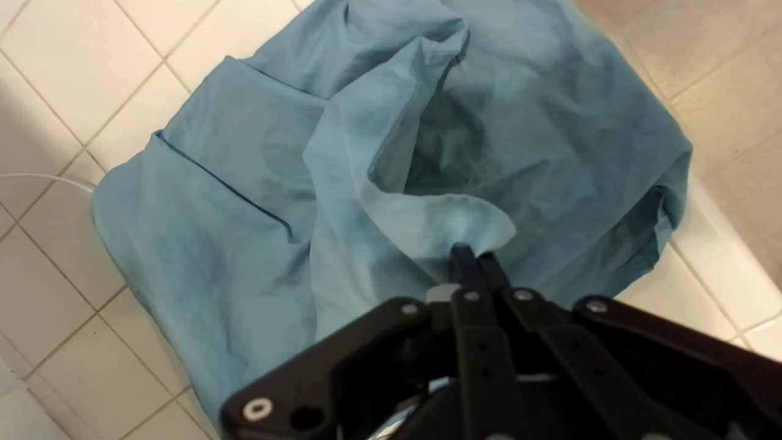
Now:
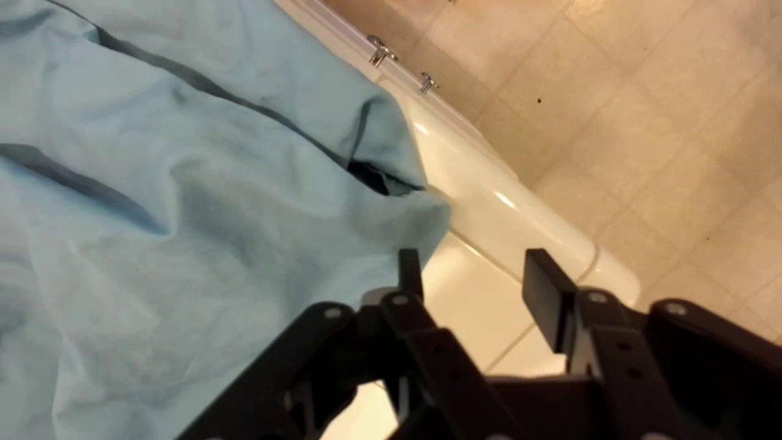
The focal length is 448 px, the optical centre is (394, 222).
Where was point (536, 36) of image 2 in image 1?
hidden
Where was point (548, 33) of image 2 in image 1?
hidden
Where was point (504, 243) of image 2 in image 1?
[722, 278]
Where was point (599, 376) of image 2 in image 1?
on the gripper
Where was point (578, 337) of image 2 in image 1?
on the gripper
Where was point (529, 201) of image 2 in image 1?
[749, 251]
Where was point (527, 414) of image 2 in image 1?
on the gripper
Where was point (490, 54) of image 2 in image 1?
hidden
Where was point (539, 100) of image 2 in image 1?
hidden
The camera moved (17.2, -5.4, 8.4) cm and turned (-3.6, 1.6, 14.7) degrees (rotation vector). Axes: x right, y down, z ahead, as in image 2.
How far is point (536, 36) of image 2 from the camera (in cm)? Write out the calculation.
In image 1: hidden, so can't triangulate
Estimated depth ~ 117.5 cm
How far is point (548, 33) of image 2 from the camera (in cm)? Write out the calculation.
In image 1: hidden, so can't triangulate
Estimated depth ~ 117.3 cm
